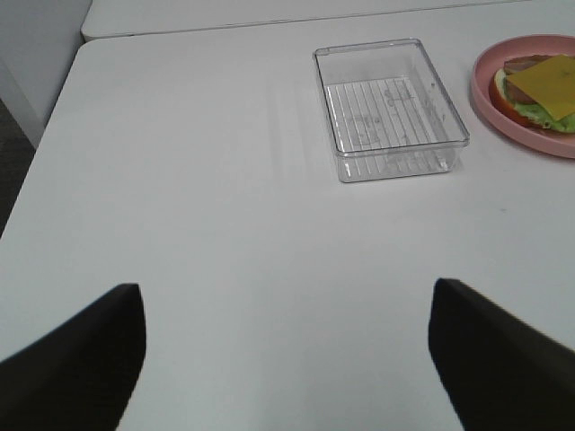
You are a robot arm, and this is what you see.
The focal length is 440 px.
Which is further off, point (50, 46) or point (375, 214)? Measured from the camera, the farther of point (50, 46) and point (375, 214) is point (50, 46).
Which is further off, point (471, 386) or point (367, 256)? Measured from the camera, the farther of point (471, 386) and point (367, 256) is point (367, 256).
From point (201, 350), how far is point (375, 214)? Point (201, 350) and point (375, 214) are 209 millimetres apart.
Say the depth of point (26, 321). Looking through the camera, point (26, 321) is about 389 millimetres away.
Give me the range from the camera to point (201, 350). From the lens, point (201, 350) is about 363 millimetres away.
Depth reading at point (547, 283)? From the lens, point (547, 283) is about 386 millimetres away.
